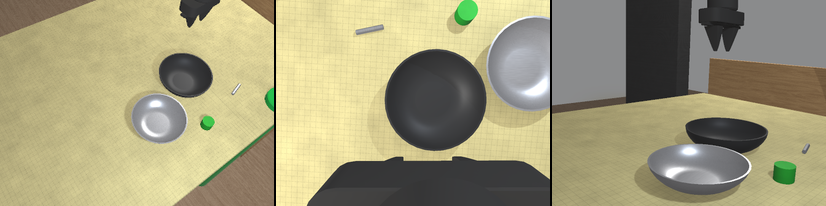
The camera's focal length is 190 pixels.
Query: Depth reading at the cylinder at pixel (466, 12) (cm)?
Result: 30.6
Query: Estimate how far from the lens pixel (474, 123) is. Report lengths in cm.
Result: 30.9
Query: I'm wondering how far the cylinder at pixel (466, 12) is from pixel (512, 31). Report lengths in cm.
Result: 8.5
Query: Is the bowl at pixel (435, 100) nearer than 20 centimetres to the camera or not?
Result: no
